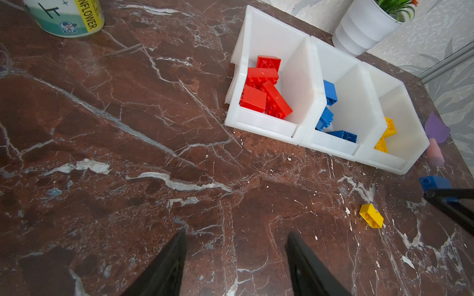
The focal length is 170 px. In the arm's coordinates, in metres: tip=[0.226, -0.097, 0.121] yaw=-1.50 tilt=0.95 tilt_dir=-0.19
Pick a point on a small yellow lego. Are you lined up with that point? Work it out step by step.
Small yellow lego: at (371, 215)
Spot straight below the gripper: (200, 237)
Error right in the image ≈ 0.272 m
Error up in the image ≈ 0.025 m
Image right, in the arm's axes = (cos(yaw), sin(yaw)) = (cos(-1.50), sin(-1.50)) = (0.071, -0.997)
Image up, in the arm's axes = (-sin(yaw), cos(yaw)) = (0.997, 0.071)
Move = error right × image right + error up × image up = 0.272 × (0.071, -0.997) + 0.025 × (0.997, 0.071) = (0.044, -0.269) m
New position = tip + move = (0.226, -0.097) + (0.044, -0.269) = (0.270, -0.366) m
Distance to move = √(0.044² + (-0.269)²) = 0.273 m
Lined up (within 0.02 m)? 0.273 ≥ 0.02, so no
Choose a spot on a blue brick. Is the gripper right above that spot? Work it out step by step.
Blue brick: at (329, 89)
Spot straight below the gripper: (200, 237)
Error right in the image ≈ 0.207 m
Error up in the image ≈ 0.221 m
Image right, in the arm's axes = (cos(yaw), sin(yaw)) = (cos(-1.50), sin(-1.50)) = (0.071, -0.997)
Image up, in the arm's axes = (-sin(yaw), cos(yaw)) = (0.997, 0.071)
Move = error right × image right + error up × image up = 0.207 × (0.071, -0.997) + 0.221 × (0.997, 0.071) = (0.235, -0.191) m
New position = tip + move = (0.226, -0.097) + (0.235, -0.191) = (0.461, -0.288) m
Distance to move = √(0.235² + (-0.191)²) = 0.303 m
Lined up (within 0.02 m)? 0.303 ≥ 0.02, so no
